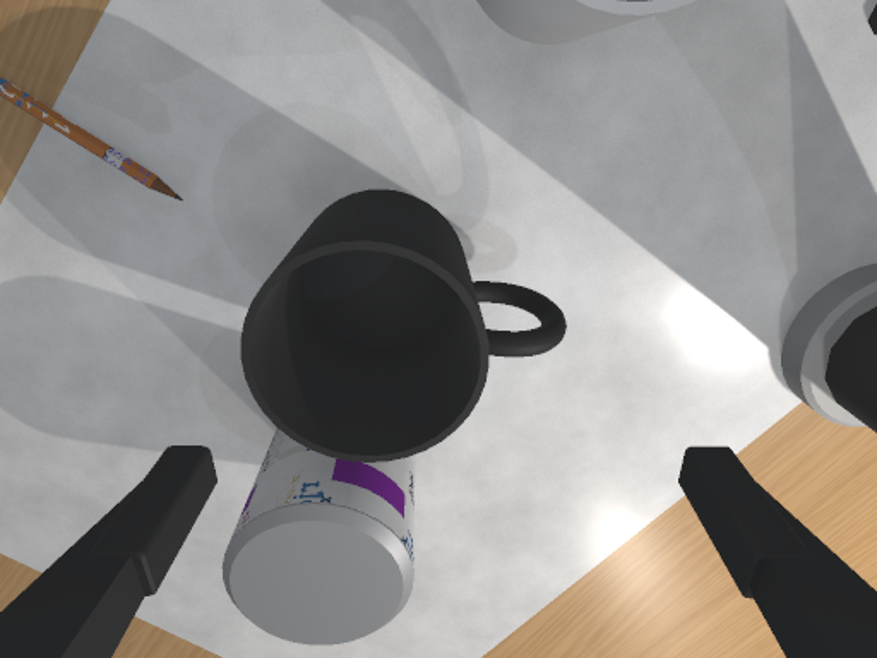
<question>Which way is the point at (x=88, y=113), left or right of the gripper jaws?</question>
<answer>left</answer>
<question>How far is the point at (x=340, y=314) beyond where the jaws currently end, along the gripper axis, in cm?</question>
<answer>15.9cm</answer>
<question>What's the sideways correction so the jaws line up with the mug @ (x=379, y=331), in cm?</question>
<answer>left: 3.4cm</answer>
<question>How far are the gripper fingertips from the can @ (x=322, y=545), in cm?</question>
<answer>10.6cm</answer>
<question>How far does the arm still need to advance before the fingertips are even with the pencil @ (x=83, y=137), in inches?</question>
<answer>6.1in</answer>
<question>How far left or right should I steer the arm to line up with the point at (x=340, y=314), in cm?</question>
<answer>left: 5.4cm</answer>
